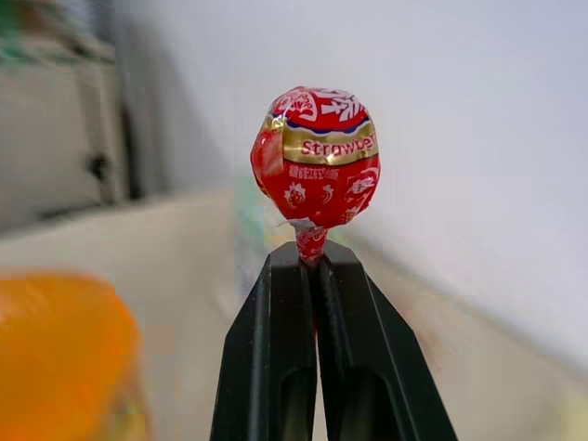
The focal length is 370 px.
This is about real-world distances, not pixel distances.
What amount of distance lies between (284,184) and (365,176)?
0.054ft

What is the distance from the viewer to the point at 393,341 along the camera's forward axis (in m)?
0.064

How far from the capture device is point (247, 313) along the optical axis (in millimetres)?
69

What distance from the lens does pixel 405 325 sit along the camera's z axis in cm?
6.7

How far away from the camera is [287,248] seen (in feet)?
0.285

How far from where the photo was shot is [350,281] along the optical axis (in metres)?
0.074

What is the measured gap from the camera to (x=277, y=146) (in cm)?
7.2

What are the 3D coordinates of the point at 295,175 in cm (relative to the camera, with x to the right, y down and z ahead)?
(0.0, -0.9, 7.1)

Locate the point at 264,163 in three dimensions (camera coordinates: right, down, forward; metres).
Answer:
(-0.006, -0.012, 0.075)

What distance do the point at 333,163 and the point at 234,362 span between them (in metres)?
0.040

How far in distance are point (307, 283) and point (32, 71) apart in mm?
995

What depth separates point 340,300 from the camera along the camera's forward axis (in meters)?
0.069

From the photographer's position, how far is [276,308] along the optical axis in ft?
0.223

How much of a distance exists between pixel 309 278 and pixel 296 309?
0.043 feet

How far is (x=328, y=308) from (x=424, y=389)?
0.82 inches

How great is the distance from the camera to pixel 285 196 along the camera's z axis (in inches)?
2.88

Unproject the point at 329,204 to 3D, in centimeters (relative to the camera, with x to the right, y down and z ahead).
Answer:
(0.7, -0.3, 7.2)

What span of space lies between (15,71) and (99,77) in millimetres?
166
